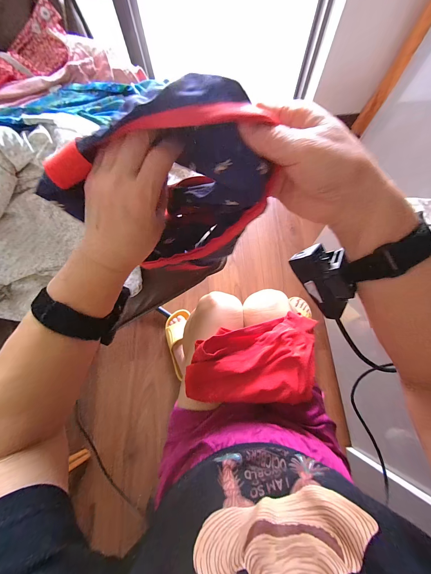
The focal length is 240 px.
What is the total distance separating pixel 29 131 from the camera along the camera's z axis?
380mm

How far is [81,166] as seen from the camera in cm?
20.4

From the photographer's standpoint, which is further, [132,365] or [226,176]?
[132,365]

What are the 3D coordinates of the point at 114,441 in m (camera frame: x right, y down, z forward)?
(-0.324, 0.494, 0.763)

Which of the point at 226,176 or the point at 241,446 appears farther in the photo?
the point at 241,446

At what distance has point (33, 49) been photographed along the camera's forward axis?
511mm

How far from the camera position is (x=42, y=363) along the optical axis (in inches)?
8.30

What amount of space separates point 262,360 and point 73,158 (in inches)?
15.18

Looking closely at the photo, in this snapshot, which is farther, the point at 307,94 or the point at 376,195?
the point at 307,94

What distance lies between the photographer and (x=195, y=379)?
0.417 m

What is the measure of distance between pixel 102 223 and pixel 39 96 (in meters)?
0.504

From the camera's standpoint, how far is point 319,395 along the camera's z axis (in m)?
0.455

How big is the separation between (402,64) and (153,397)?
4.836 ft

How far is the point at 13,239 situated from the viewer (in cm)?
42.5

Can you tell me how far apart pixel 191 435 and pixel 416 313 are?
1.309 ft

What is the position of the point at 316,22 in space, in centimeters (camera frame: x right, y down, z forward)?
(38.6, -100.7, 90.9)

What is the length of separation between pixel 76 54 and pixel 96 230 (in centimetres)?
56.2

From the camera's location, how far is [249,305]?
1.694 feet

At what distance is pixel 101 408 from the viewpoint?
812mm

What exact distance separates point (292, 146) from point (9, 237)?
19.31 inches

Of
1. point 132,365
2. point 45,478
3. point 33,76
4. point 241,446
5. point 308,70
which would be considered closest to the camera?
point 45,478

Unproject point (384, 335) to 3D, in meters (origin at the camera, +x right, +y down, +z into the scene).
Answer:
(0.167, 0.048, 0.236)

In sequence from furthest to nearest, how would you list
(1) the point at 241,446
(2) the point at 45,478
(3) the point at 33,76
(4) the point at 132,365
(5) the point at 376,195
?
(4) the point at 132,365 > (3) the point at 33,76 > (1) the point at 241,446 > (2) the point at 45,478 > (5) the point at 376,195
